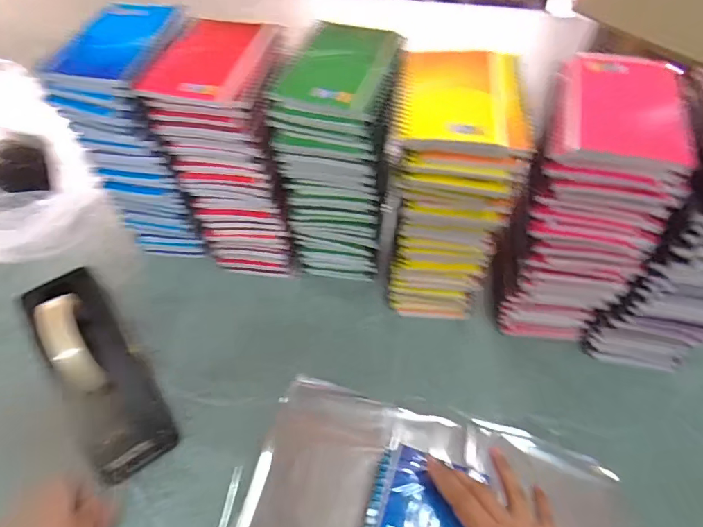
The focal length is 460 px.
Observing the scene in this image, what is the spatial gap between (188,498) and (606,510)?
39.2 centimetres

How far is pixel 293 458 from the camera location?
1.508 ft

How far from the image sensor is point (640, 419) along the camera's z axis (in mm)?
491

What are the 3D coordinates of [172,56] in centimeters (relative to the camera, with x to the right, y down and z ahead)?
(-17.0, -19.7, 43.2)

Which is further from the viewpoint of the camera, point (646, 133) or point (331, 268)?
point (331, 268)

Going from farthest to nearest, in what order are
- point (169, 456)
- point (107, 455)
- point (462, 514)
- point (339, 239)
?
point (339, 239) > point (169, 456) > point (107, 455) > point (462, 514)

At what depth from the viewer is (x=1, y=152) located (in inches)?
26.71

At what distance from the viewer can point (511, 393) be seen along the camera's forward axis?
0.522 m

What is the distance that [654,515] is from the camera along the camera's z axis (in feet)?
1.456

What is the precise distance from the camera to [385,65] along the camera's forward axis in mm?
417

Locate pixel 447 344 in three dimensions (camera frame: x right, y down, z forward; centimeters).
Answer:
(11.4, 9.6, 55.1)

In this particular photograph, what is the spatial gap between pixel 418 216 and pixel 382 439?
0.734 ft

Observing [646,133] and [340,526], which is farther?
[340,526]

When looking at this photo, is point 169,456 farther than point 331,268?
No

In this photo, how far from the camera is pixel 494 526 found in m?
0.341

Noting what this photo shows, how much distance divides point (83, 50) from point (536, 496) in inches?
22.95

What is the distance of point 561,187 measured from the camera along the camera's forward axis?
370 mm

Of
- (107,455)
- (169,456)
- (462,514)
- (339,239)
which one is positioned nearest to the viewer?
(462,514)

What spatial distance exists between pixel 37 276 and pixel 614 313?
0.695m

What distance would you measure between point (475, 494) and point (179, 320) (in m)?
0.386

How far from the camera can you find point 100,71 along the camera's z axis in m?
0.430

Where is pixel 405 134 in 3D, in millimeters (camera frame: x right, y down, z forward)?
(43, -102, 363)

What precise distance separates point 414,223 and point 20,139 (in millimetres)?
620
